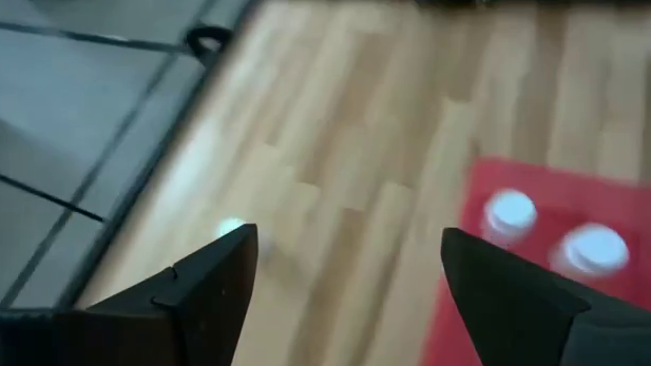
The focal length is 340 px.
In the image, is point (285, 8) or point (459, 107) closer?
point (459, 107)

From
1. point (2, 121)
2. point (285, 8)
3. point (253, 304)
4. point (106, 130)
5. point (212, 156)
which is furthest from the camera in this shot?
point (2, 121)

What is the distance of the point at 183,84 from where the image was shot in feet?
6.30

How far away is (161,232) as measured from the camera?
1.621ft

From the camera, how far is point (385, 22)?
0.58 meters

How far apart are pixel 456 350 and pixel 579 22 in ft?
1.59

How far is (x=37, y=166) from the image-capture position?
1.96 metres

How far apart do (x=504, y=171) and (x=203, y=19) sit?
2252 millimetres

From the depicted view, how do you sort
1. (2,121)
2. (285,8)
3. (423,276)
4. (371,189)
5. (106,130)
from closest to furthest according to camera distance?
(423,276)
(371,189)
(285,8)
(106,130)
(2,121)

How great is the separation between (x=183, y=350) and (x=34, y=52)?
3.37 m

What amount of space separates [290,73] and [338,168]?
20.9cm

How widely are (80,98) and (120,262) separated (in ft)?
7.06

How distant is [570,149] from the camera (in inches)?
16.14

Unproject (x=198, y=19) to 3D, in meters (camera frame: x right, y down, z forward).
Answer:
(-0.809, -1.046, 2.173)

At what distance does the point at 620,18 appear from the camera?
0.47 metres

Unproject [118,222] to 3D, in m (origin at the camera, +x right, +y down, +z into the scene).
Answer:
(-0.315, 0.059, 0.515)

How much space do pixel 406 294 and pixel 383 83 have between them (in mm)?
309

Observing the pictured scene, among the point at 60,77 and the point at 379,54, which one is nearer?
the point at 379,54

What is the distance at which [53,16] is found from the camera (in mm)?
2645

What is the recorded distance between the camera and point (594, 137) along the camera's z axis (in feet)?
1.34

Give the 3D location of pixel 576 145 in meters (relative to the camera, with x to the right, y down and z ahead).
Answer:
(0.304, -0.046, 0.411)

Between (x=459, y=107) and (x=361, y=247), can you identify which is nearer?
(x=361, y=247)

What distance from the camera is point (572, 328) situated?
6.1 cm
